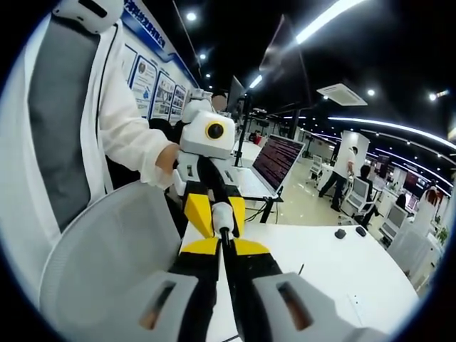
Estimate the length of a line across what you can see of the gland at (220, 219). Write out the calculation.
Actual span ~ 2.1 cm
Edge pixels: (212, 220), (233, 218)
Span in the image = sqrt((233 - 212)**2 + (220 - 218)**2) = 21 px
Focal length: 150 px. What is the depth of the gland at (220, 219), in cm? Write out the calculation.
Distance from the camera = focal length * actual span / span in the image = 150 * 2.1 / 21 = 15.0 cm
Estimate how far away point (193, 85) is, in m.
3.79
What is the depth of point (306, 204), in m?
2.78
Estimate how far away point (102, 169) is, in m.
0.22
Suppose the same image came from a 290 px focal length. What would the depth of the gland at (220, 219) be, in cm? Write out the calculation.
Distance from the camera = focal length * actual span / span in the image = 290 * 2.1 / 21 = 29.0 cm
